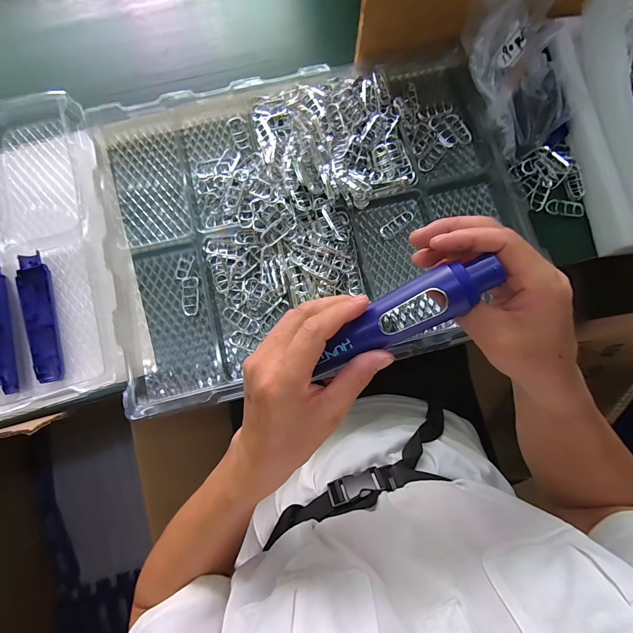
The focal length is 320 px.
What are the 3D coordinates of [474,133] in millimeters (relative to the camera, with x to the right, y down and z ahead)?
(232, -269, 472)

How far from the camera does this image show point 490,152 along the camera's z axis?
45.6 centimetres

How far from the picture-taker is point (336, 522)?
0.308 m

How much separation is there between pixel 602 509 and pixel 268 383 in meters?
0.374

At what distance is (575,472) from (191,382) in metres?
0.432

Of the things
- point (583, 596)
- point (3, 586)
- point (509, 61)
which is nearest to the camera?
point (583, 596)

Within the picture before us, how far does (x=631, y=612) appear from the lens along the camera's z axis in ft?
0.645

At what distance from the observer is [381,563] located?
27.1cm

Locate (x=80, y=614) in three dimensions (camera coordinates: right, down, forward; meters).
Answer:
(-0.491, 0.619, 0.668)

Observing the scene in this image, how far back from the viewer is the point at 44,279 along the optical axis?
42.1 centimetres

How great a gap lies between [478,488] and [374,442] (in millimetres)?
114

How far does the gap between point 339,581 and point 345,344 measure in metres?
0.197

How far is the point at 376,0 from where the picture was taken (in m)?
0.414

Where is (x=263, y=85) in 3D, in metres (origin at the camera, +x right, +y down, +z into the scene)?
(-0.079, -0.343, 0.478)

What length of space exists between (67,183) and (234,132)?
24.3 centimetres

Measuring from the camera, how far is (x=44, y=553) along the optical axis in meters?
0.663

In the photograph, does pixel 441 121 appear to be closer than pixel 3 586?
Yes

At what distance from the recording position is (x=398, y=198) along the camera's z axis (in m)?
0.462

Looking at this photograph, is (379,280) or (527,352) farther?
(379,280)

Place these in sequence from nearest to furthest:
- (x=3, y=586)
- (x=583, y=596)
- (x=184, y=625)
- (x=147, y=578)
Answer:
1. (x=583, y=596)
2. (x=184, y=625)
3. (x=147, y=578)
4. (x=3, y=586)

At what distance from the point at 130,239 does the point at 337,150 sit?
307 mm

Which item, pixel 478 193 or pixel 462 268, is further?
pixel 478 193

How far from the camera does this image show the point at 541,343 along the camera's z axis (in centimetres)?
21.9
